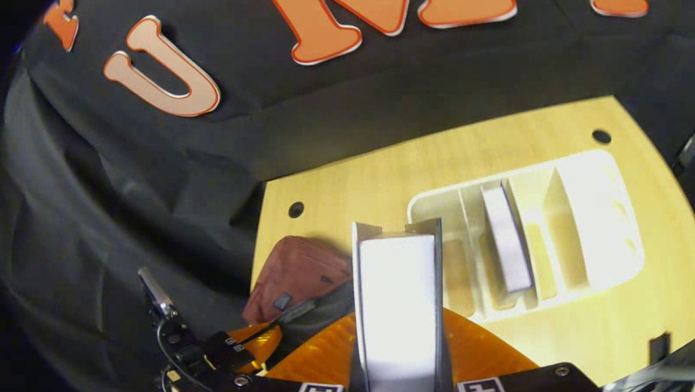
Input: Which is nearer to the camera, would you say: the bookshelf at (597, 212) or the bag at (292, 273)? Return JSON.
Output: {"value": "bookshelf"}
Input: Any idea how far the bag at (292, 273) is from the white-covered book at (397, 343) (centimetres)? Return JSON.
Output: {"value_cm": 53.1}
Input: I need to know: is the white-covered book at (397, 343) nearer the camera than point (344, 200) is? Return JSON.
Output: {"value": true}
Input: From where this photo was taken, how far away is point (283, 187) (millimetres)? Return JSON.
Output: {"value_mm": 883}
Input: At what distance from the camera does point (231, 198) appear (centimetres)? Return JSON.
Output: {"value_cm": 91.4}
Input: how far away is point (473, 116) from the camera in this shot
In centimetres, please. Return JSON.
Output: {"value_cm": 60.5}
